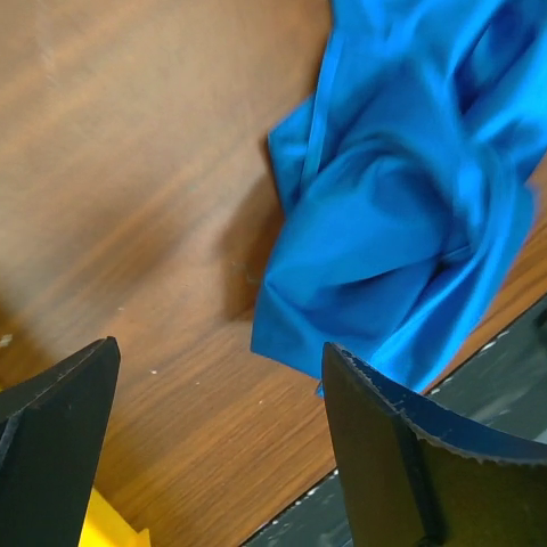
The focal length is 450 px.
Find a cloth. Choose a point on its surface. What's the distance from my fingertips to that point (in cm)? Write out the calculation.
Where the fingertips would meet: at (218, 350), depth ~ 14.8 cm
Cloth: at (407, 160), depth ~ 23.6 cm
Forward = object depth - fingertip depth = 23.6 - 14.8 = 8.8 cm
Right of the fingertips ~ 9.6 cm
Down from the fingertips ~ -8.7 cm
Distance = sqrt(forward**2 + right**2 + down**2) = sqrt(8.8**2 + 9.6**2 + (-8.7)**2) = 15.7 cm
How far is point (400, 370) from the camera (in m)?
0.308
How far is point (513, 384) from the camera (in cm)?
36.7
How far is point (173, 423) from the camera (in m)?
0.295
